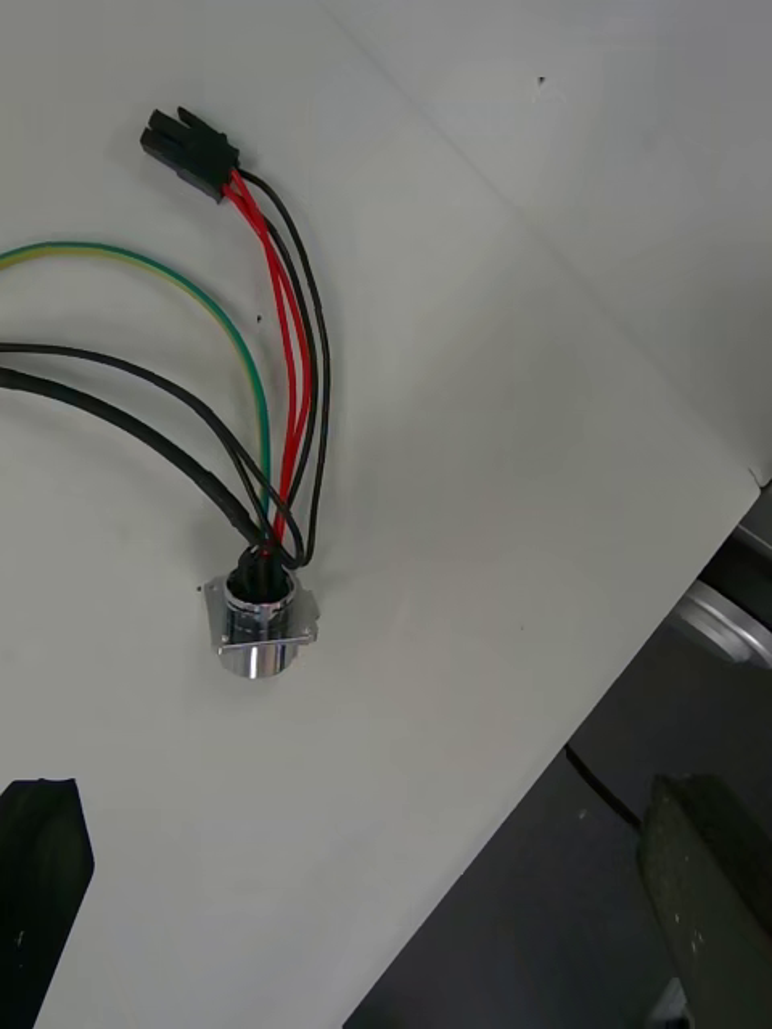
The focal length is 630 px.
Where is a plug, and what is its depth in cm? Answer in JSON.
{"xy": [190, 151], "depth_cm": 16.9}
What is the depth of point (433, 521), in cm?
21.9
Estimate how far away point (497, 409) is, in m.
0.216
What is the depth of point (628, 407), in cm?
23.0
